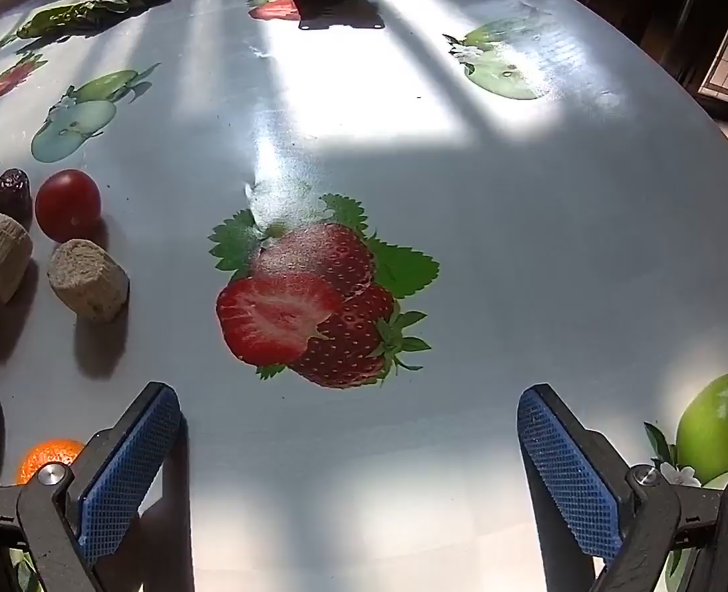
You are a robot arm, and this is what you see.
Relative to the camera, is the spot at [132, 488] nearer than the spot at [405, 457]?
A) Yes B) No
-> A
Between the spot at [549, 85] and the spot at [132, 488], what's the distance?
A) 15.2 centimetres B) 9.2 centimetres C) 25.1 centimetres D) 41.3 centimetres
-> C
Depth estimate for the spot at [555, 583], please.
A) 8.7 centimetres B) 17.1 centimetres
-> A
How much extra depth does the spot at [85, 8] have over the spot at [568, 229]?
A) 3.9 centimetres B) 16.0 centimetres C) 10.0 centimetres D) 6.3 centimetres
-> C
